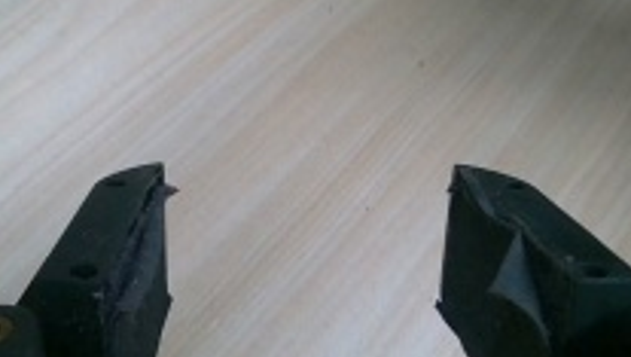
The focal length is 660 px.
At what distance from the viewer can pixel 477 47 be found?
0.301 meters

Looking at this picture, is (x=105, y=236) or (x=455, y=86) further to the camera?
(x=455, y=86)

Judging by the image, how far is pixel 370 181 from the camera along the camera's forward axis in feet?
0.825

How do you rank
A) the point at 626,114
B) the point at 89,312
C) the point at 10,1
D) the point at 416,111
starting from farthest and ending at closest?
the point at 626,114, the point at 416,111, the point at 10,1, the point at 89,312

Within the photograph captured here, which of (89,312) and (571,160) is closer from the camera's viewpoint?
(89,312)

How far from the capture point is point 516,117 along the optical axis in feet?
0.950

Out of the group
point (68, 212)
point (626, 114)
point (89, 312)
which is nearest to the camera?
point (89, 312)

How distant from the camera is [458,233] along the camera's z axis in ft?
0.354

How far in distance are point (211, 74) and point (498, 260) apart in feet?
0.584

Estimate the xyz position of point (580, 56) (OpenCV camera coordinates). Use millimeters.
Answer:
(122, -57, 320)

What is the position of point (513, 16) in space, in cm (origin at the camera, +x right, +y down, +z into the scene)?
(9.1, -7.5, 31.8)

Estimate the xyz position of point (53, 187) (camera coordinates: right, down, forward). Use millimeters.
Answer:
(-86, 3, 210)

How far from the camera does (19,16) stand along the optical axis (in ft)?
0.769

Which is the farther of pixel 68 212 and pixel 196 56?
pixel 196 56

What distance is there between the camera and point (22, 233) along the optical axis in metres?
0.200

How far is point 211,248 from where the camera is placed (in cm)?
21.9

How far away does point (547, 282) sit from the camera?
0.266 ft

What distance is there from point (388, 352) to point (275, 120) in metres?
0.093

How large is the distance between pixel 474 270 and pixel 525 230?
1.4 cm

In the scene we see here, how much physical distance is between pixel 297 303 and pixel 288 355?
18 millimetres

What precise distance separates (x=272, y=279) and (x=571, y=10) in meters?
0.211

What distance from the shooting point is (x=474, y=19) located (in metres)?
0.309
